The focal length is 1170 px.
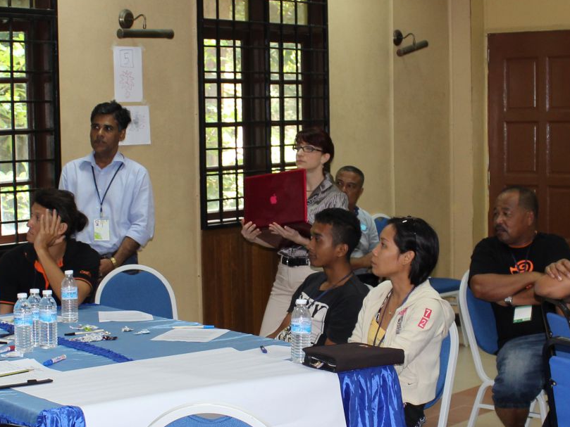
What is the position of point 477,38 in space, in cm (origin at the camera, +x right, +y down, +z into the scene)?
(162, -148, 992)

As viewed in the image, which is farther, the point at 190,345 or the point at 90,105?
the point at 90,105

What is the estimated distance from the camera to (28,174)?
6539mm

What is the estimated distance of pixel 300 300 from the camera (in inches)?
192

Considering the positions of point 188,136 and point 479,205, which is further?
point 479,205

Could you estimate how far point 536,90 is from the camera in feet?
32.1

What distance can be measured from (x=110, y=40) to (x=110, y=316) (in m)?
2.49

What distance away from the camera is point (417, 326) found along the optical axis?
426 centimetres

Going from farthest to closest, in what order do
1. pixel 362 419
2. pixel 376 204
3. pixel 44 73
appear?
pixel 376 204, pixel 44 73, pixel 362 419

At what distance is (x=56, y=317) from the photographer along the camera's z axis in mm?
4423

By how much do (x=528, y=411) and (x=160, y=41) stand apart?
3.32 meters

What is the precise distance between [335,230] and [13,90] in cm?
250

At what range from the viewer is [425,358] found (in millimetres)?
4273

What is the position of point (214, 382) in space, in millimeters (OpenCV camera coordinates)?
(-218, 523, 3602)

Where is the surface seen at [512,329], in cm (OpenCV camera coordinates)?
(103, 53, 533)

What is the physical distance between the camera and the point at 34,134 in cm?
656

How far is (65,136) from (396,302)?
288 centimetres

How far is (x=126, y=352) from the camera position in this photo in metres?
4.19

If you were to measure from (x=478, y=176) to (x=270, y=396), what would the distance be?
262 inches

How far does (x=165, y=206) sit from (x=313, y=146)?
41.7 inches

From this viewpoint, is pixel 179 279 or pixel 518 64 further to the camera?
pixel 518 64

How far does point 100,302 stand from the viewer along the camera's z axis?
210 inches

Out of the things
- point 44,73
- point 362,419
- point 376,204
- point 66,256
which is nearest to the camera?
point 362,419
